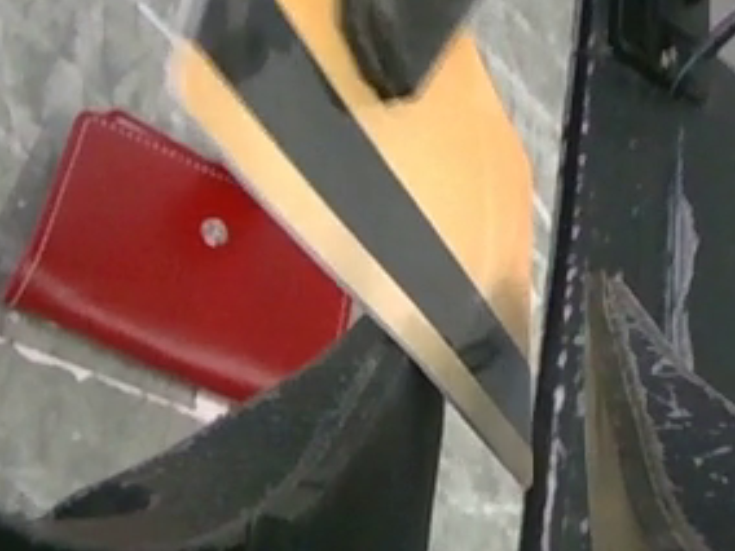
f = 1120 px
What is the distance between the surface at (280, 547) and the surface at (562, 285), measured point to point? A rough figure will do. Don't use digits.
=> Seventeen inches.
What is the distance between the surface at (179, 472) and the surface at (446, 146), measured point to point? A rough figure will do. Don't use digits.
=> Two inches.
What is the distance between the surface at (342, 505) and the surface at (609, 485), measured point to point? A rough figure will do. Don't use digits.
=> One inch.
Work out which of the surface at (179, 472) and the surface at (446, 146) is closer to the camera.
=> The surface at (179, 472).
Depth estimate for the surface at (562, 285), please. A rough figure will do. Don't use digits.
=> Nineteen inches.
Which one is farther, camera-wise: the surface at (609, 485) or the surface at (280, 547)?
=> The surface at (609, 485).
How far away from the viewer does the surface at (342, 505) sit? A rough figure will do. Don't use digits.
=> Three inches.
